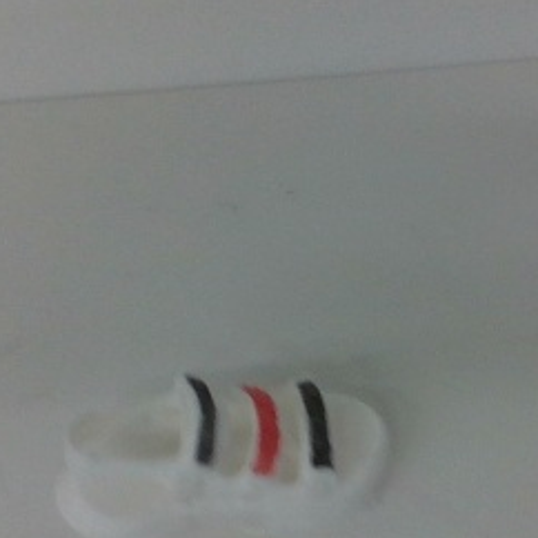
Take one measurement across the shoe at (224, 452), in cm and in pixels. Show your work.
Physical size ≈ 13.7 cm
Opposite edges: (64, 468), (387, 437)
Size in the image = √((387 - 64)² + (468 - 437)²) = 324 px
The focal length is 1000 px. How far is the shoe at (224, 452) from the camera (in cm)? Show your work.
Distance from the camera = focal length × physical size / size in the image = 1000 × 13.7 / 324 = 42.3 cm
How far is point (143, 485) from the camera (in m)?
0.423
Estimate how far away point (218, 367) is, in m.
0.471
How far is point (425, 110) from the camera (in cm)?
56.3
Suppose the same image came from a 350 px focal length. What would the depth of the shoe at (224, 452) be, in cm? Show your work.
Distance from the camera = focal length × physical size / size in the image = 350 × 13.7 / 324 = 14.8 cm
